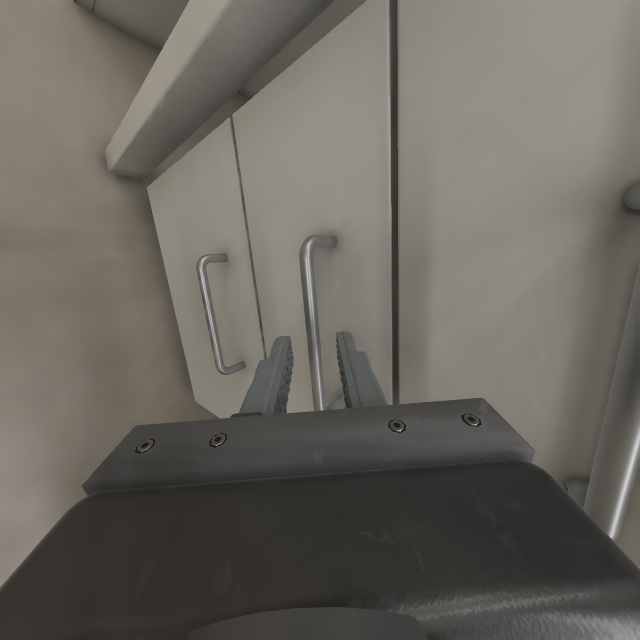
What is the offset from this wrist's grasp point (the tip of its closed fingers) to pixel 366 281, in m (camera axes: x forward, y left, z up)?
(0.012, -0.038, 0.047)

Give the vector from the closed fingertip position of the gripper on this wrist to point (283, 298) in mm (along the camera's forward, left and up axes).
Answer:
(75, 33, 40)

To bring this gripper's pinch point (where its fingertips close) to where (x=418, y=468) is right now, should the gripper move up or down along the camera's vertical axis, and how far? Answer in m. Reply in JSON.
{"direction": "down", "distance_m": 0.016}

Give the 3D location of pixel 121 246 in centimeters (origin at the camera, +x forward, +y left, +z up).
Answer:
(41.0, 34.4, 12.7)

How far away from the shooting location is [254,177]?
0.734ft

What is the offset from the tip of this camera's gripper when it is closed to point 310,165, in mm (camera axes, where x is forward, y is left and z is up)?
(19, 4, 137)

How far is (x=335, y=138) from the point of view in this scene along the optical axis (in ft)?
0.540

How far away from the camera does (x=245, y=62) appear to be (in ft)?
0.664

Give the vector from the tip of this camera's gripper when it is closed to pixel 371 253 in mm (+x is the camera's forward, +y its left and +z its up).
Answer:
(5, -40, 65)

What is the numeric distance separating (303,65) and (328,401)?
26.8 cm

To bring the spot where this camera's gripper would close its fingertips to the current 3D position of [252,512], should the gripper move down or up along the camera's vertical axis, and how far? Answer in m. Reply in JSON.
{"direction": "down", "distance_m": 0.021}

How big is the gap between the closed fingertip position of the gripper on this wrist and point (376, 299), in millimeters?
57

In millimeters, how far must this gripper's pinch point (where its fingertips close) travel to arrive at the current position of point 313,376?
31

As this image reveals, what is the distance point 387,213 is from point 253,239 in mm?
146

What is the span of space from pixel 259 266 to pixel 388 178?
151 millimetres

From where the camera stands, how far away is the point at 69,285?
36.6 cm

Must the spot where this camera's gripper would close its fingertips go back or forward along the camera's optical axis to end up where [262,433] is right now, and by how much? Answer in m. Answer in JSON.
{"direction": "back", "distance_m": 0.095}

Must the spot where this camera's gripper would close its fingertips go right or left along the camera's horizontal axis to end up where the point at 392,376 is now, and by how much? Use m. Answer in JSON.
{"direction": "right", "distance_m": 0.059}

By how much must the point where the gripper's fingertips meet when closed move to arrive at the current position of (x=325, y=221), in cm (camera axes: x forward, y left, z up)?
(2.3, -0.8, 9.5)

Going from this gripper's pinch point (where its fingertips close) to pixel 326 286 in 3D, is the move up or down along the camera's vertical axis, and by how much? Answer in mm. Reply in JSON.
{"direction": "up", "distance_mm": 46}
